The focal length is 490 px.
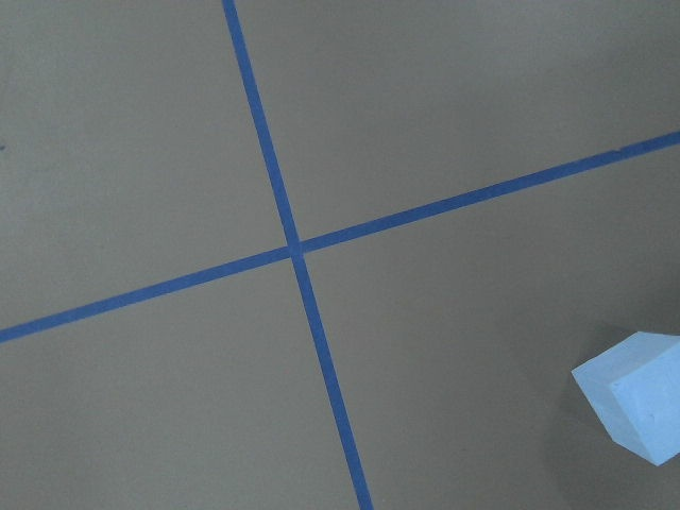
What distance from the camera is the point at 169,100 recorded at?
1.342ft

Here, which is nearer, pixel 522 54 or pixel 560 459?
pixel 560 459

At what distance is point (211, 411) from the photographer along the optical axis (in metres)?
0.39

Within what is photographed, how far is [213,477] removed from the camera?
1.256ft

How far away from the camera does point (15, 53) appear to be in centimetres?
41.7

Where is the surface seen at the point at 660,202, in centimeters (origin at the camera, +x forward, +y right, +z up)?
(38.6, 25.2, 4.3)

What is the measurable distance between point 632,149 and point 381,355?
257mm

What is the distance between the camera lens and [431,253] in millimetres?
390

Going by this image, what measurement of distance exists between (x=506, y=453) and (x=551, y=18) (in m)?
0.35

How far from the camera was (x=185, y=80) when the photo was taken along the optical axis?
1.345 ft

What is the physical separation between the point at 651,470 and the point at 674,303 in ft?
0.42

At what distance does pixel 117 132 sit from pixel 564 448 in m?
0.43

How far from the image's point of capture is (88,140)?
40.9 cm

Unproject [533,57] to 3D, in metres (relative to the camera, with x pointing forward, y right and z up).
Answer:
(0.400, 0.157, 0.162)

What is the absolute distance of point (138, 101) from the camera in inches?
16.14

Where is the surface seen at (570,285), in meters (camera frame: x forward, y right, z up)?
(0.384, 0.179, -0.022)

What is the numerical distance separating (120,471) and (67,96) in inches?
12.19

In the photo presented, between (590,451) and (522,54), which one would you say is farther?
(522,54)

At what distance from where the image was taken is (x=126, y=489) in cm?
38.4

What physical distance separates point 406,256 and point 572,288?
0.13 meters
